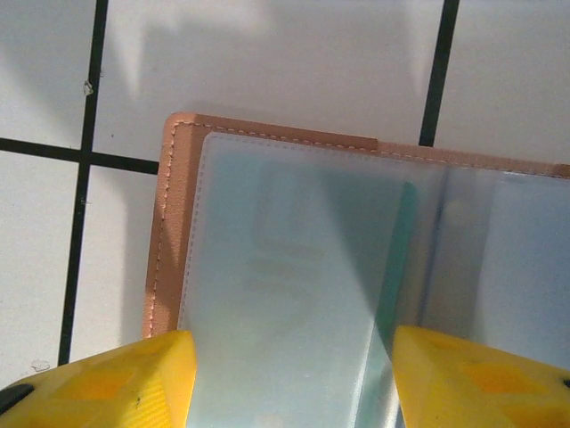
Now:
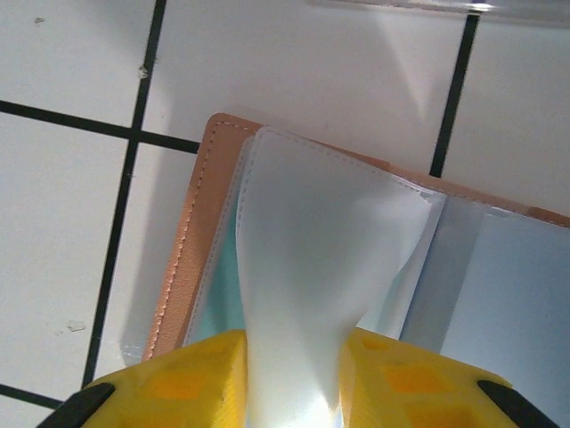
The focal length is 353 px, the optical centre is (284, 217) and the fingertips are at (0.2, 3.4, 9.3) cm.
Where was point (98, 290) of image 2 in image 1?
[60, 326]
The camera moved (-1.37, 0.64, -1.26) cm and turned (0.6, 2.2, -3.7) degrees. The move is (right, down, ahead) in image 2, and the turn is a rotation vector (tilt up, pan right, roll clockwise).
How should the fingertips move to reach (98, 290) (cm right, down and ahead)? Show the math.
Match in image 1: (60, 326)
Lens distortion: small
With the camera's turn undone = (60, 326) rotated by (-0.6, -2.2, 3.7) degrees = (33, 317)
Disparity in x = 33 - 98 = -65 px
Pixels from centre = 33 - 284 = -251 px
Depth = (focal length × move right - pixels from centre × move ahead) / disparity = (353 × (-1.37) - (-251) × (-1.26)) / (-65) = (-483.61 - 316.26) / (-65) = -799.87 / (-65) = 12.3 cm
Right of the camera = (x - centre x) × depth / focal length = (98 - 284) × 12.3 / 353 = -6.5 cm
Down from the camera = (y - centre y) × depth / focal length = (290 - 217) × 12.3 / 353 = 2.5 cm
From the fingertips = (right, down, depth) - fingertips = (-6.5, 2.5, 12.3) - (0.2, 3.4, 9.3) = (-6.7, -0.9, 3.0) cm
If I closed now, would that point be between the fingertips? no
